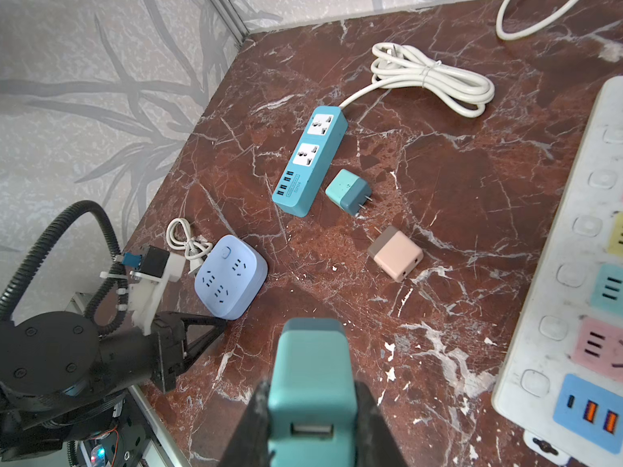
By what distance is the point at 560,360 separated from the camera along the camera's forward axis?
20.5cm

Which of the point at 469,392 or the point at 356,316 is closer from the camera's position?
the point at 469,392

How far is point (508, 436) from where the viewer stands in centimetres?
22.4

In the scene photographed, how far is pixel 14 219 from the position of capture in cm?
51.6

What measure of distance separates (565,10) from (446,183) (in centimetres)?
19.8

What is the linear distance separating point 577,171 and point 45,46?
797mm

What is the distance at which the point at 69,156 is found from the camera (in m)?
0.553

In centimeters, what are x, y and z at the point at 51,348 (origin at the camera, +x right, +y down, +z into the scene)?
(-19.7, 8.2, 20.2)

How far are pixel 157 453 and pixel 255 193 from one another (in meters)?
0.377

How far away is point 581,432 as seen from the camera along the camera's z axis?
0.615 ft

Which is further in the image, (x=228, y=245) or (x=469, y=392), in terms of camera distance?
(x=228, y=245)

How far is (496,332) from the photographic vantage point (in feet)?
0.827

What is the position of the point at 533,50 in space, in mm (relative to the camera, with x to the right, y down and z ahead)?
(266, -205, 335)

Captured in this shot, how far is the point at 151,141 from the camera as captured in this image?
0.661 metres

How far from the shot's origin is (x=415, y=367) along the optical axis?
270mm

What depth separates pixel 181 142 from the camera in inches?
28.07

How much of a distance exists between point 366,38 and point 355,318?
0.445 metres

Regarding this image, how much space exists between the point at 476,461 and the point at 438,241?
186 millimetres

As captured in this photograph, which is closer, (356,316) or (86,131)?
(356,316)

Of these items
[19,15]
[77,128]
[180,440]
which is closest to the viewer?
[180,440]

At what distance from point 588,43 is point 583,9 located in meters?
0.051

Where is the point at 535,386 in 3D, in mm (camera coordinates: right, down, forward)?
(167, 107, 205)

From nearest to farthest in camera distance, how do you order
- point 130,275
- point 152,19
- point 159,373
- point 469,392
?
1. point 469,392
2. point 159,373
3. point 130,275
4. point 152,19
